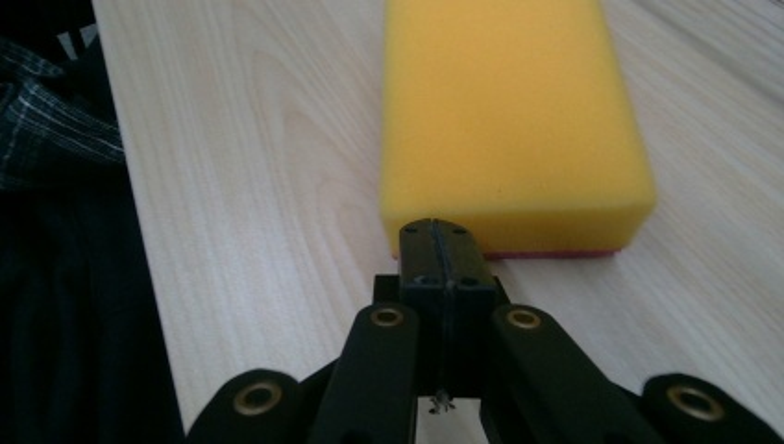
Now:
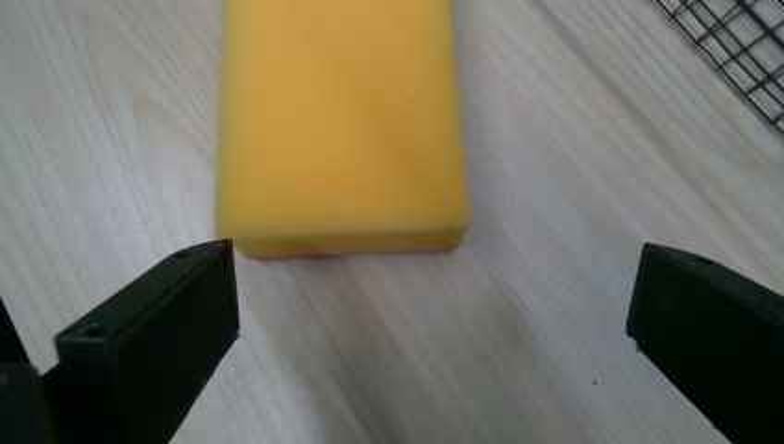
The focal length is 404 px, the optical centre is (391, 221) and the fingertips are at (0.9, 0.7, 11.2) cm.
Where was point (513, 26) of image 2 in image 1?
[649, 48]
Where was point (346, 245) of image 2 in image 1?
[510, 236]
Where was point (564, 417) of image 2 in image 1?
out of view
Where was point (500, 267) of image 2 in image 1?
[659, 281]
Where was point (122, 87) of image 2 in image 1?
[278, 103]
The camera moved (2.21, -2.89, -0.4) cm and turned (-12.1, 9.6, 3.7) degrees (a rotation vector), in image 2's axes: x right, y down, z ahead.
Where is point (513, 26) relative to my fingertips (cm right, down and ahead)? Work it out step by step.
Same point in image 1: (649, 48)
Lens distortion: small
With the camera's turn undone = (649, 48) rotated by (12.1, -9.6, -3.7) degrees = (572, -58)
Shift in y = -58 - 26 = -84 px
Pixels from centre = -58 - 221 = -279 px
Depth = (focal length * move down - pixels from centre * move ahead) / shift = (404 * (-2.89) - (-279) * (-0.4)) / (-84) = (-1167.56 - 111.6) / (-84) = -1279.16 / (-84) = 15.2 cm
Right of the camera = (x - centre x) * depth / focal length = (513 - 391) * 15.2 / 404 = 4.6 cm
Down from the camera = (y - centre y) * depth / focal length = (26 - 221) * 15.2 / 404 = -7.3 cm
Offset = (right, down, depth) - fingertips = (4.6, -7.3, 15.2) - (0.9, 0.7, 11.2) = (3.7, -8.0, 4.0) cm
Is that point where the fingertips would close? no
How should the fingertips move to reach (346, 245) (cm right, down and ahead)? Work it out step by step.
Same point in image 1: (510, 236)
Lens distortion: small
With the camera's turn undone = (510, 236) rotated by (12.1, -9.6, -3.7) degrees = (438, 145)
Shift in y = 145 - 245 = -100 px
Pixels from centre = 145 - 221 = -76 px
Depth = (focal length * move down - pixels from centre * move ahead) / shift = (404 * (-2.89) - (-76) * (-0.4)) / (-100) = (-1167.56 - 30.4) / (-100) = -1197.96 / (-100) = 12.0 cm
Right of the camera = (x - centre x) * depth / focal length = (346 - 391) * 12.0 / 404 = -1.3 cm
Down from the camera = (y - centre y) * depth / focal length = (245 - 221) * 12.0 / 404 = 0.7 cm
Offset = (right, down, depth) - fingertips = (-1.3, 0.7, 12.0) - (0.9, 0.7, 11.2) = (-2.2, 0.0, 0.8) cm
Is that point where the fingertips would close? maybe
